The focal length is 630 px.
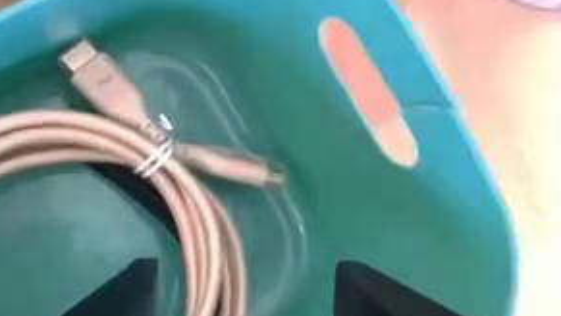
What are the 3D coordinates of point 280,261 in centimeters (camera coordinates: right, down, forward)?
(-0.1, 5.0, 30.4)

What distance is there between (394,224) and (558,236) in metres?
0.143

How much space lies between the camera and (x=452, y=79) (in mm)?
360

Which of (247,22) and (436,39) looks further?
(436,39)

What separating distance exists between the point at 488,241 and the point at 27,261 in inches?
7.28

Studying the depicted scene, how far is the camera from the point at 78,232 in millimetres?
269

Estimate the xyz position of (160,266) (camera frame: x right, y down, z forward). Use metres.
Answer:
(-0.055, 0.050, 0.280)

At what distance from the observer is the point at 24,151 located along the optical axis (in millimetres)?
243

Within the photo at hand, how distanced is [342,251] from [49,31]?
0.167m

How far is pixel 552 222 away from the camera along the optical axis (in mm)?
372

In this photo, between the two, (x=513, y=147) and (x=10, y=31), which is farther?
(x=513, y=147)

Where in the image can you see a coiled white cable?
[53, 249]

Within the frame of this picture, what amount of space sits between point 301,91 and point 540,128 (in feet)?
0.555

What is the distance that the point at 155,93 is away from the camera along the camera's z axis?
0.286m

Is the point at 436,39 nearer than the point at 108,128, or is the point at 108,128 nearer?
the point at 108,128

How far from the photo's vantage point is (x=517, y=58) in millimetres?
378

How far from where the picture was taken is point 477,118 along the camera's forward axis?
36.3cm

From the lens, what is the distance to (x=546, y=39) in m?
0.387
